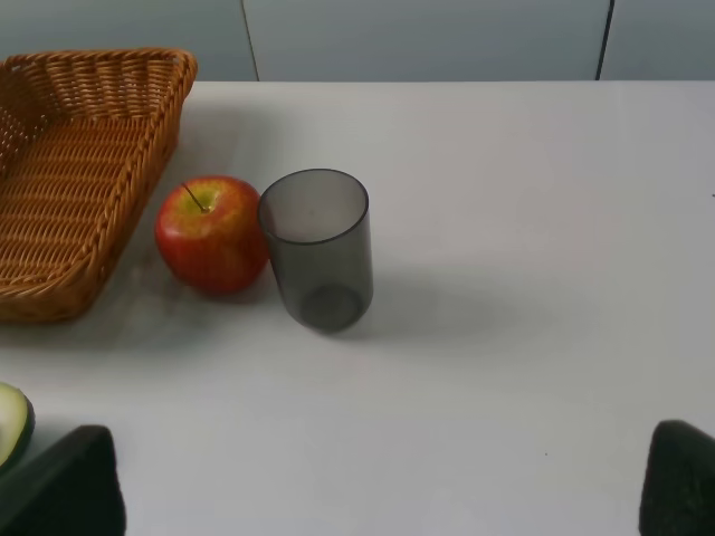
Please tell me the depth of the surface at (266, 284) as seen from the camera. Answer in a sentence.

The distance from the camera to the surface at (266, 284) is 493mm.

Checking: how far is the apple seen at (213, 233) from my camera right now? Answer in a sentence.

From the viewpoint of this photo, the apple seen at (213, 233) is 441mm away.

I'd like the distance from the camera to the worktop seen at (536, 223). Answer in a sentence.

The worktop seen at (536, 223) sits 513mm from the camera.

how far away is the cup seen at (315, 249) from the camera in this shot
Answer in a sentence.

From where the picture was taken, the cup seen at (315, 249) is about 387mm away.

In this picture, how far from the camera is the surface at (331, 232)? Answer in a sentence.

The surface at (331, 232) lies at roughly 461mm from the camera.

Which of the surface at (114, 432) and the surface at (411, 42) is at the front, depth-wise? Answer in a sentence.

From the camera's viewpoint, the closer of the surface at (114, 432) and the surface at (411, 42) is the surface at (114, 432).

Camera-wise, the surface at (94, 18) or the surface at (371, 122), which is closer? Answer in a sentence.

From the camera's viewpoint, the closer of the surface at (94, 18) and the surface at (371, 122) is the surface at (371, 122).

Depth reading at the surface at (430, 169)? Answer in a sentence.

The camera sees the surface at (430, 169) at a depth of 567mm.

